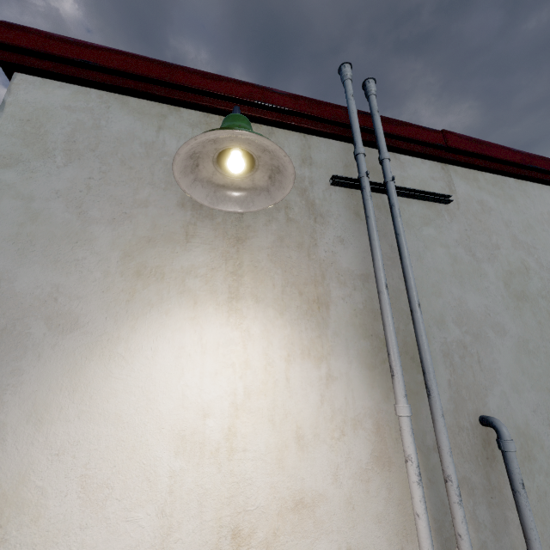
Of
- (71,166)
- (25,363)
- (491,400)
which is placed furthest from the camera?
(491,400)

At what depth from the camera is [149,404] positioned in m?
1.17

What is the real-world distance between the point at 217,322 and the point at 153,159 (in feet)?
3.30

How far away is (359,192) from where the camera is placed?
1.92 meters

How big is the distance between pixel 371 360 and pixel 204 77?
2.02 metres

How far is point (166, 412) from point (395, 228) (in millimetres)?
1624

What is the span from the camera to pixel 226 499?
1.13 meters

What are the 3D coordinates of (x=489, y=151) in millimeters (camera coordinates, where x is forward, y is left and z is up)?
(2377, -1853, 1066)

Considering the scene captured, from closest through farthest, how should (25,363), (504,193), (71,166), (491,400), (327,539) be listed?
(25,363) < (327,539) < (71,166) < (491,400) < (504,193)

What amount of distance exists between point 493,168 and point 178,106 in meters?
2.58

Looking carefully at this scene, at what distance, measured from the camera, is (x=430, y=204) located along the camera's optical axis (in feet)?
6.81

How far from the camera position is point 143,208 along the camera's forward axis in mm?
1454

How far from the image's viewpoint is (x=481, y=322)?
1818 mm

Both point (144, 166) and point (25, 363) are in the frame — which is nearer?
point (25, 363)

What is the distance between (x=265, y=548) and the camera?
3.64 feet

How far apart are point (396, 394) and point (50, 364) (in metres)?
1.56

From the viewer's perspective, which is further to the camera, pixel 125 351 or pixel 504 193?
pixel 504 193

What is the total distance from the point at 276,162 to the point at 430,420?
1536 millimetres

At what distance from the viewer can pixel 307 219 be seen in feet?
5.64

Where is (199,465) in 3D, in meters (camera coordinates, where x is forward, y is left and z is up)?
(1.14, 0.31, -0.79)

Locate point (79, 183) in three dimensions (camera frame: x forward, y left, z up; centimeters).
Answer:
(141, 100, 47)

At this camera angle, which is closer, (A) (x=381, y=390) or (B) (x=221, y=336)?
(B) (x=221, y=336)

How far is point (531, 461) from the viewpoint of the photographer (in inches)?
61.7
